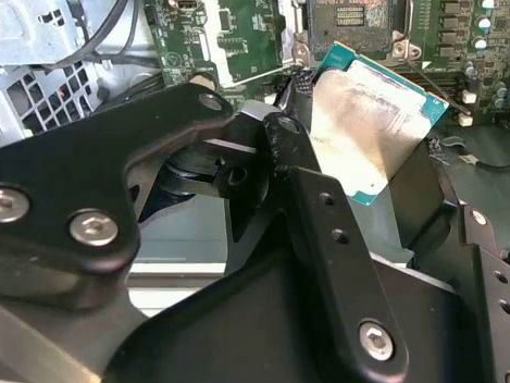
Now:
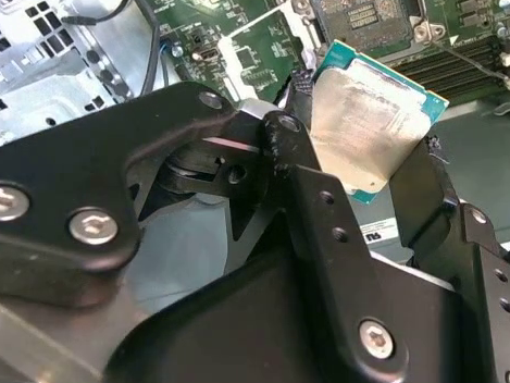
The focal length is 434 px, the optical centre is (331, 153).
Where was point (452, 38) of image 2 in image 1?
[425, 63]
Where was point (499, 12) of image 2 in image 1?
[472, 52]
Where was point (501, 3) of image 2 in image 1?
[477, 45]
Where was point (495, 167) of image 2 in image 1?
hidden
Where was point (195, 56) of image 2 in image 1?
[171, 1]
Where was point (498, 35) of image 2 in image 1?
[466, 73]
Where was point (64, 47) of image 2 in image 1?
out of view
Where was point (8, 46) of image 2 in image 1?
out of view
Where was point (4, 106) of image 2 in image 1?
out of view
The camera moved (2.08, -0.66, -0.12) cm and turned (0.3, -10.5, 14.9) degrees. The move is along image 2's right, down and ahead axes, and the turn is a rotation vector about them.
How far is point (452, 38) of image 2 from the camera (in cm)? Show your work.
Match in image 1: (425, 63)
Lens distortion: small
Without the rotation = (425, 63) rotated by (-0.3, 10.5, -14.9) degrees = (483, 28)
Shift in x = 483 - 452 = 31 px
Pixels from centre = 483 - 331 = 152 px
Depth = (focal length * move right - pixels from centre * move ahead) / shift = (434 * 2.08 - 152 * (-0.12)) / 31 = (902.72 - (-18.24)) / 31 = 920.96 / 31 = 29.7 cm
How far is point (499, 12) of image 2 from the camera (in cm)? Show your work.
Match in image 1: (472, 52)
Lens distortion: small
Without the rotation = (472, 52) rotated by (-0.3, 10.5, -14.9) degrees = (531, 1)
Shift in x = 531 - 499 = 32 px
Pixels from centre = 531 - 331 = 200 px
Depth = (focal length * move right - pixels from centre * move ahead) / shift = (434 * 2.08 - 200 * (-0.12)) / 32 = (902.72 - (-24)) / 32 = 926.72 / 32 = 29.0 cm
